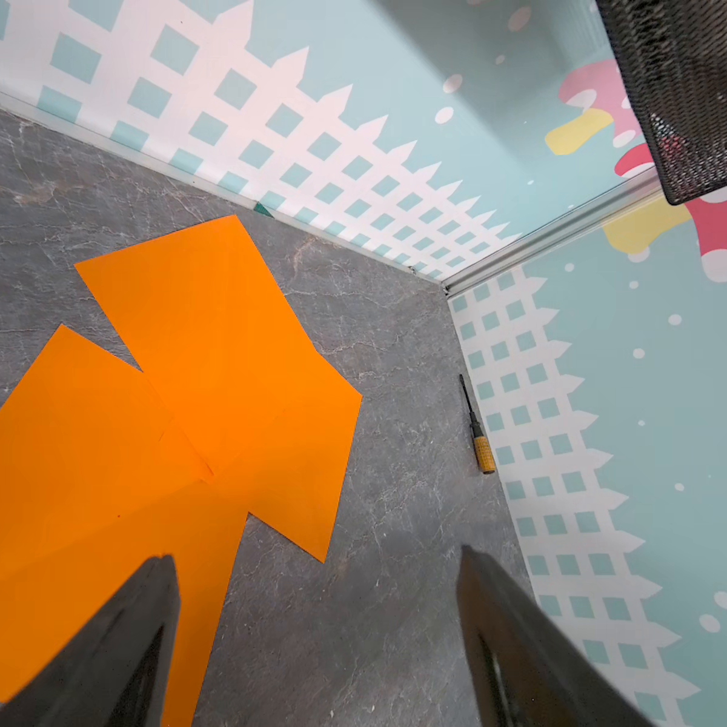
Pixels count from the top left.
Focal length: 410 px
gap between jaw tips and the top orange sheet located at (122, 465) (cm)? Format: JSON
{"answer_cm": 24}

